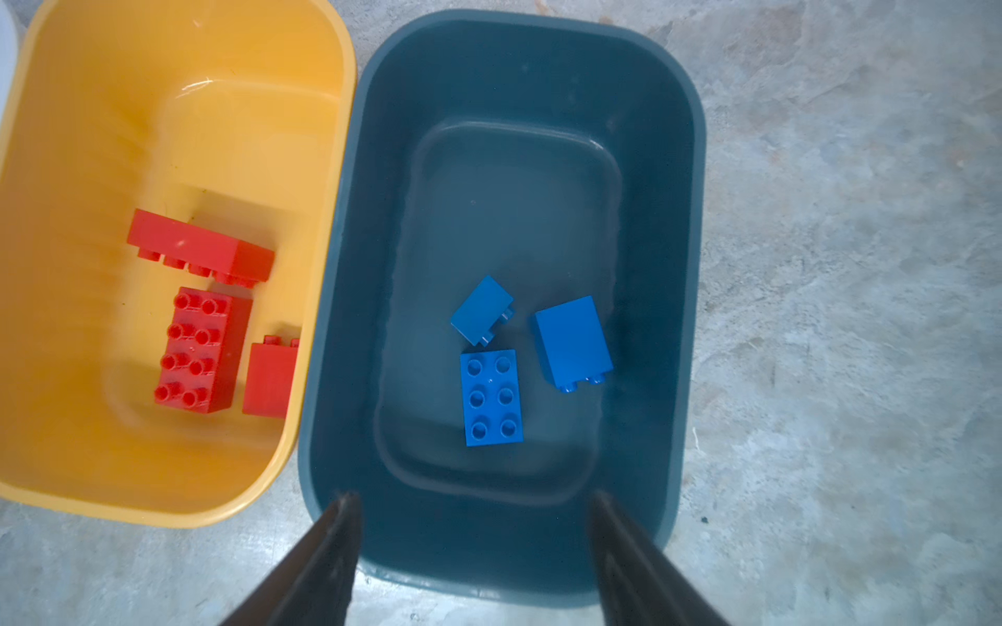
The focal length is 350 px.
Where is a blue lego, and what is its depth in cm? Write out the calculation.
Position in the image: (492, 402)
Edges: (463, 400), (519, 395)
Size in pixels = sqrt((519 - 463)**2 + (400 - 395)**2) = 56 px
True size ~ 3.1 cm
Distance = focal length * true size / size in pixels = 350 * 3.1 / 56 = 19.4 cm
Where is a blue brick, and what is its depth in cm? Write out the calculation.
Position in the image: (485, 307)
Edges: (464, 336), (504, 290)
Size in pixels = sqrt((504 - 464)**2 + (336 - 290)**2) = 61 px
True size ~ 3.1 cm
Distance = focal length * true size / size in pixels = 350 * 3.1 / 61 = 17.8 cm
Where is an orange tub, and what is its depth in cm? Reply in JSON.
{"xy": [179, 109], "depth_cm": 22.9}
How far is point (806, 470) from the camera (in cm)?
21.1
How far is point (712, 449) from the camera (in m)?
0.21
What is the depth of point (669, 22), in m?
0.24
